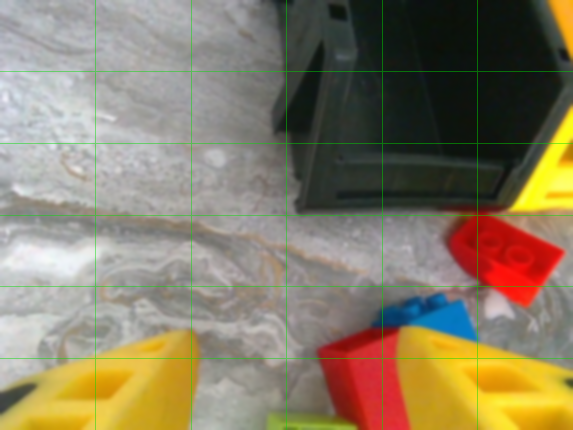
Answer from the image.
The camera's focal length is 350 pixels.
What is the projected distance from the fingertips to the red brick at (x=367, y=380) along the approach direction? 2.6 cm
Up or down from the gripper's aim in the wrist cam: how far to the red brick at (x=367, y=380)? Down: 4.5 cm
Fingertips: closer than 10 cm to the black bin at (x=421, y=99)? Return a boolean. False
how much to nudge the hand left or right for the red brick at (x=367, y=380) Right: 2.8 cm
